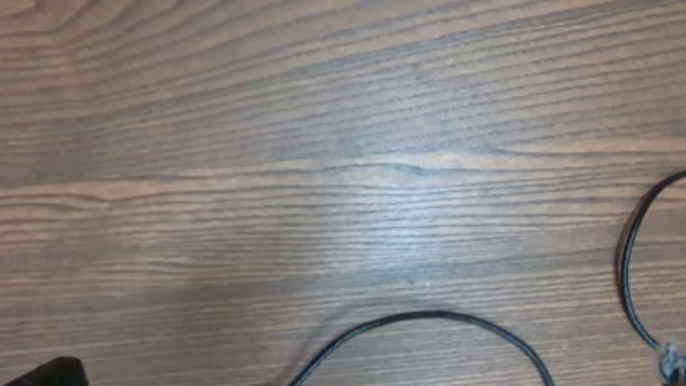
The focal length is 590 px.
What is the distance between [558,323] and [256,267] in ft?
0.646

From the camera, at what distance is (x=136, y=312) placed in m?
0.365

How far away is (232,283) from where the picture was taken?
36.9cm

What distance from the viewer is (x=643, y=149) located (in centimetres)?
38.7

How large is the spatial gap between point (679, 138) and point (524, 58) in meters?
0.122

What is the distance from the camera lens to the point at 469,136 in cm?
38.4

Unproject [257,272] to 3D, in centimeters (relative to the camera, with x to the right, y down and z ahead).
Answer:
(-5.2, 4.9, 37.0)

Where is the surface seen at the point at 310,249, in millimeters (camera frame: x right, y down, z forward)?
(-20, 35, 372)

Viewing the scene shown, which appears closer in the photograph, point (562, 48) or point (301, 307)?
point (301, 307)

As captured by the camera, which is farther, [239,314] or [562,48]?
[562,48]

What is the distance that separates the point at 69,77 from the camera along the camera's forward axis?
37.8 centimetres

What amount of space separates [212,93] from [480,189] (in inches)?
7.21

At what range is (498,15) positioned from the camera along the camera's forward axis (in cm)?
39.3

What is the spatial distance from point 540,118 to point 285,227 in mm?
184

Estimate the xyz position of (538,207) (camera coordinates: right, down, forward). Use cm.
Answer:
(12.9, 1.0, 38.1)

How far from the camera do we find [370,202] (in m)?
0.377

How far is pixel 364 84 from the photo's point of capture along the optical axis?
38.5 centimetres

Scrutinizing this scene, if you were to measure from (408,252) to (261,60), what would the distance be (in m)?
0.156

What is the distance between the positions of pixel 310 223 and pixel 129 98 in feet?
0.454

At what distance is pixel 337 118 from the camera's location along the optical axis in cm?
38.2
